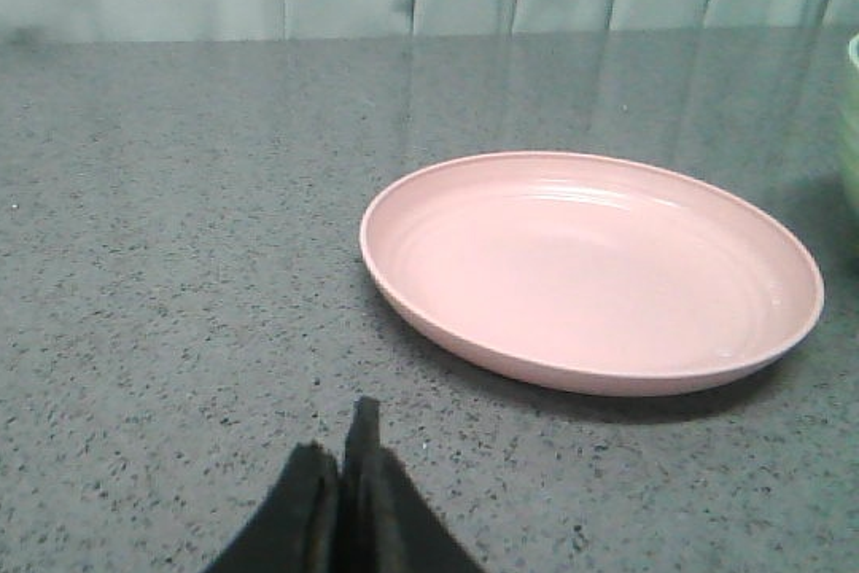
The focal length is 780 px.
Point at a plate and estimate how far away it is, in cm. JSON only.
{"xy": [563, 271], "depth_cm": 37.4}
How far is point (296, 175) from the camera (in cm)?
47.1
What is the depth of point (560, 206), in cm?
41.9
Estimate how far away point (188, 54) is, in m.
0.670
